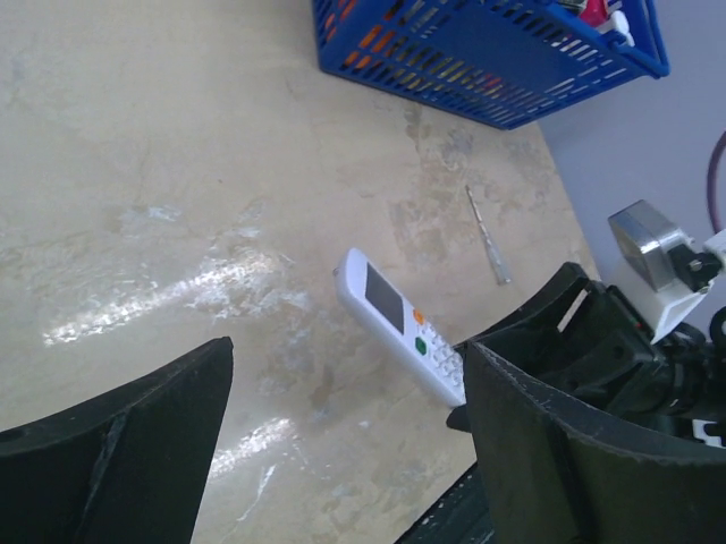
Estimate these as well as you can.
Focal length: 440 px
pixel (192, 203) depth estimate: 36.1 cm.
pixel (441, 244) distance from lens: 52.4 cm.
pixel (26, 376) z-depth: 27.5 cm.
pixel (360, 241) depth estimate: 45.4 cm.
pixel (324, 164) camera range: 45.0 cm.
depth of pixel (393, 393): 43.6 cm.
